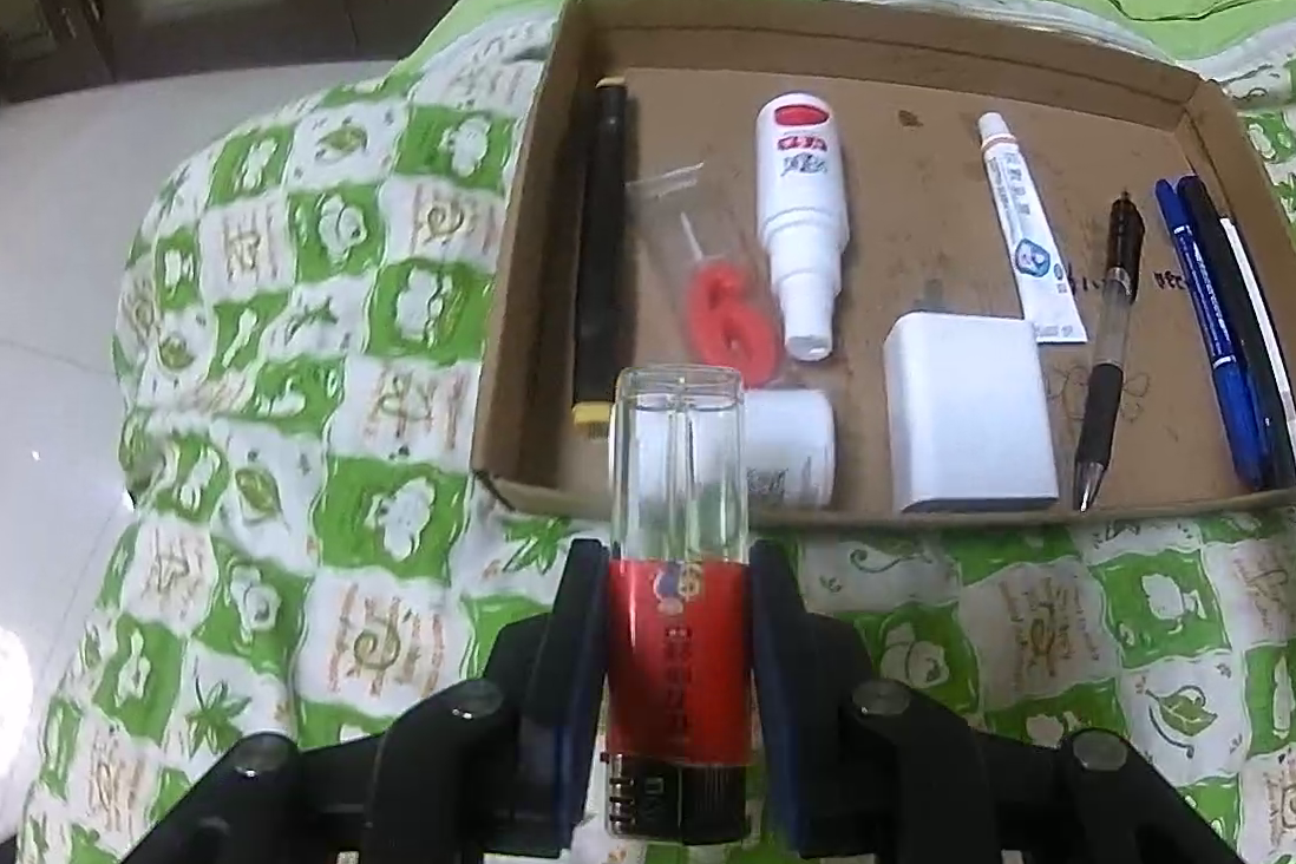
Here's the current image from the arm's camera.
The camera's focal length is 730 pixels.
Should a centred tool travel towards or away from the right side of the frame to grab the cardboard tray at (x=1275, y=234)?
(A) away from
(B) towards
B
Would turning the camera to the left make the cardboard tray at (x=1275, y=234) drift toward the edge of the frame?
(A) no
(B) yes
B
